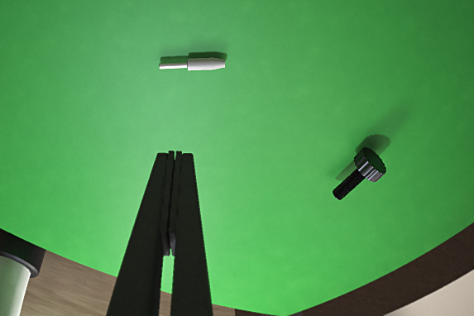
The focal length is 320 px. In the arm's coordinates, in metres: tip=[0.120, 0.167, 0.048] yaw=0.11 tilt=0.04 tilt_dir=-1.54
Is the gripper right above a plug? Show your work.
Plug: pixel (195, 64)
Going straight down, the gripper lands at: (186, 56)
Offset right in the picture: about 0.006 m
Offset up in the picture: about -0.001 m
Picture right, in the arm's axes = (cos(yaw), sin(yaw)) = (cos(0.11), sin(0.11)) = (0.994, 0.110)
Picture up, in the arm's axes = (-sin(yaw), cos(yaw)) = (-0.110, 0.994)
Move = offset right * picture right + offset up * picture up = 0.006 * (0.994, 0.110) + (-0.001) * (-0.110, 0.994) = (0.006, 0.000) m
Goal = tip + move = (0.120, 0.167) + (0.006, 0.000) = (0.126, 0.167) m
Distance to move = sqrt(0.006^2 + 0.000^2) = 0.006 m
Lined up (within 0.02 m)? 0.006 < 0.02, so yes
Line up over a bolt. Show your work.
Bolt: pixel (366, 169)
Going straight down, the gripper lands at: (186, 56)
Offset right in the picture: about 0.140 m
Offset up in the picture: about -0.080 m
Picture right, in the arm's axes = (cos(yaw), sin(yaw)) = (cos(0.11), sin(0.11)) = (0.994, 0.110)
Picture up, in the arm's axes = (-sin(yaw), cos(yaw)) = (-0.110, 0.994)
Move = offset right * picture right + offset up * picture up = 0.140 * (0.994, 0.110) + (-0.080) * (-0.110, 0.994) = (0.148, -0.064) m
Goal = tip + move = (0.120, 0.167) + (0.148, -0.064) = (0.268, 0.103) m
Distance to move = sqrt(0.148^2 + (-0.064)^2) = 0.161 m
Already lined up (within 0.02 m)? 0.161 >= 0.02, so no
